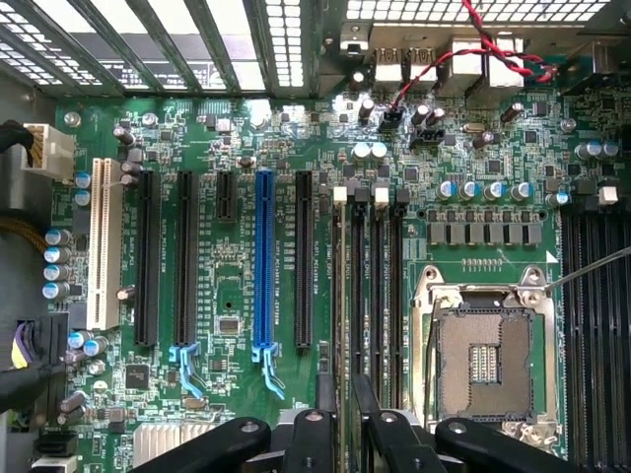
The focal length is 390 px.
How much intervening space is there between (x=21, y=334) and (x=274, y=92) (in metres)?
0.169

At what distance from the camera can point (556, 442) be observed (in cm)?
20.2

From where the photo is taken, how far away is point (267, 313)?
196 millimetres

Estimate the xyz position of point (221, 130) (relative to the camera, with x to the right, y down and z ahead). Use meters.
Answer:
(-0.051, -0.060, 0.210)

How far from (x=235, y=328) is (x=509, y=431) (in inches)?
6.06

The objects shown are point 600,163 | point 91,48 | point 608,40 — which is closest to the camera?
point 91,48

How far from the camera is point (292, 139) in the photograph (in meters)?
0.212

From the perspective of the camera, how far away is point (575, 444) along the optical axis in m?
0.201

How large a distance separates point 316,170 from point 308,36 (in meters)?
0.071

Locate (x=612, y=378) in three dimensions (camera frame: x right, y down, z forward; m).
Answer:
(0.158, 0.073, 0.204)

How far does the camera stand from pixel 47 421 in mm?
193

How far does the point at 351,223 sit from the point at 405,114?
0.068 metres

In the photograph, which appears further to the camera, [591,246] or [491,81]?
[591,246]

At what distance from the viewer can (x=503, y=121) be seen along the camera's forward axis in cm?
21.3

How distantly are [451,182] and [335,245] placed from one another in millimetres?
69

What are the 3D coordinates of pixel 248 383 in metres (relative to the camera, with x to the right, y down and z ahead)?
(-0.035, 0.075, 0.203)

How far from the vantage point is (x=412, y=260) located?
208mm

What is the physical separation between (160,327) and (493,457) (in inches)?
6.63

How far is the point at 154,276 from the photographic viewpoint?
0.666 ft

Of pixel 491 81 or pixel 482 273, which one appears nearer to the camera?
pixel 491 81

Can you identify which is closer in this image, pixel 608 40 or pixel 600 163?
pixel 608 40

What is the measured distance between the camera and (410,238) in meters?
0.209

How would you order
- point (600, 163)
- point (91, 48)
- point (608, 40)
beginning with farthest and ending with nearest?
point (600, 163), point (608, 40), point (91, 48)
